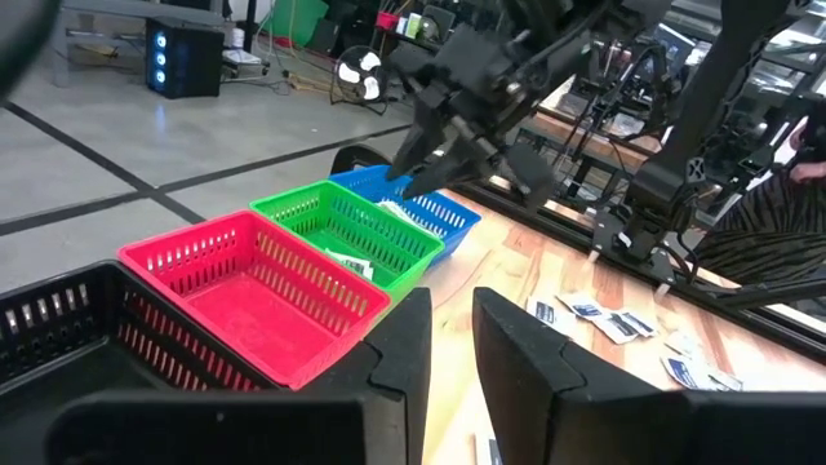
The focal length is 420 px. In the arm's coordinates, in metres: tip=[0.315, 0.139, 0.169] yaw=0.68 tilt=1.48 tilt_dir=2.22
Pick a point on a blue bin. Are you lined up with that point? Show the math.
Blue bin: pixel (445, 213)
Going straight down, the gripper lands: below the picture
Gap right in the picture: about 0.059 m
Gap up in the picture: about 0.390 m
Picture right, in the arm's axes = (cos(yaw), sin(yaw)) = (cos(0.68), sin(0.68)) = (0.778, 0.629)
Picture up, in the arm's axes = (-sin(yaw), cos(yaw)) = (-0.629, 0.778)
Move = gap right * picture right + gap up * picture up = 0.059 * (0.778, 0.629) + 0.390 * (-0.629, 0.778) = (-0.199, 0.341) m
Goal = tip + move = (0.315, 0.139) + (-0.199, 0.341) = (0.116, 0.480) m
Distance to move = sqrt((-0.199)^2 + 0.341^2) = 0.395 m
Lined up (within 0.02 m)? 0.395 >= 0.02, so no
